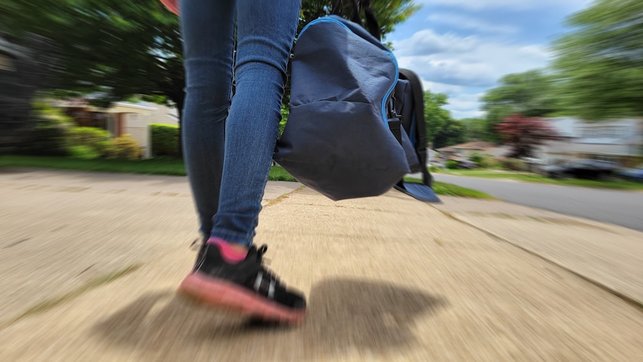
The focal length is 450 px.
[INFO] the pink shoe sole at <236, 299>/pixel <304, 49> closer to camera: pink shoe sole at <236, 299>
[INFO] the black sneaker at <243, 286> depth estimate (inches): 31.7
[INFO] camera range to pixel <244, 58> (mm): 904
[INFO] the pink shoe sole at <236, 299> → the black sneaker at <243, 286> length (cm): 2.8
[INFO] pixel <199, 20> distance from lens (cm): 97.9
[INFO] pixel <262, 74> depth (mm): 895
